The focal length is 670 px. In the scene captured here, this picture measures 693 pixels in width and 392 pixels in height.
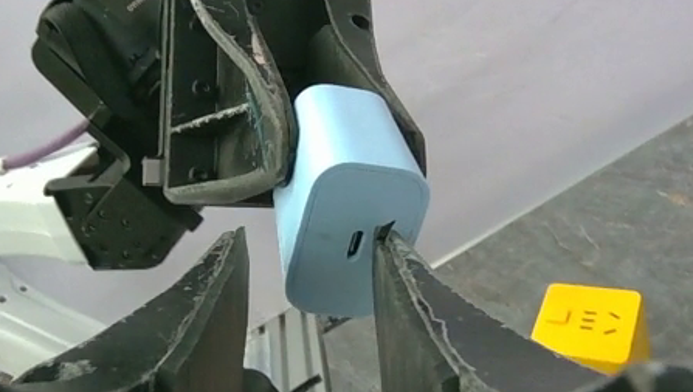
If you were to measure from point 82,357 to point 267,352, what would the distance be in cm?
72.3

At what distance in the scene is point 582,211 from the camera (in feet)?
2.232

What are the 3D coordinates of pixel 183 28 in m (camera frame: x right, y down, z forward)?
(-0.057, -0.058, 0.228)

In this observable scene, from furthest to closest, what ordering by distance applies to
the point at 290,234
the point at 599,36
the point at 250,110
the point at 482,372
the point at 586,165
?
the point at 586,165, the point at 599,36, the point at 250,110, the point at 290,234, the point at 482,372

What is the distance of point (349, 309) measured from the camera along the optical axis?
0.163m

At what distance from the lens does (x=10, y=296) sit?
476mm

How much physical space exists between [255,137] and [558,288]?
329 millimetres

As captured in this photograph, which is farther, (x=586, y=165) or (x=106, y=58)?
(x=586, y=165)

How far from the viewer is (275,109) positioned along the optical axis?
0.168 metres

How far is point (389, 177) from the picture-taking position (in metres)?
0.145

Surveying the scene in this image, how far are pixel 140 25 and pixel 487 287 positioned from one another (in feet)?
1.517

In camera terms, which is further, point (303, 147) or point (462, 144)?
point (462, 144)

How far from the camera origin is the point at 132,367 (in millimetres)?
76

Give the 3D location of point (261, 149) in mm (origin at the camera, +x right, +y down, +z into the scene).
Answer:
(-23, -13, 177)

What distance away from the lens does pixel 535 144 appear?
0.787 m

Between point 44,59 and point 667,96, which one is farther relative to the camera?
point 667,96

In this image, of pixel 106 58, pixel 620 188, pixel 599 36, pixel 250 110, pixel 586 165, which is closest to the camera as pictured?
pixel 250 110

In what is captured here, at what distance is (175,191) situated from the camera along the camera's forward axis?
0.220 meters

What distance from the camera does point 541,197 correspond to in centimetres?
81.2

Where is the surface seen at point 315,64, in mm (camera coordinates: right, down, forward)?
(-11, -47, 236)

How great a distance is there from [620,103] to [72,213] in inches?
24.96

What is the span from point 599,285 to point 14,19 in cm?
61.1

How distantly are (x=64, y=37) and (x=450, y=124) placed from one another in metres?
0.527
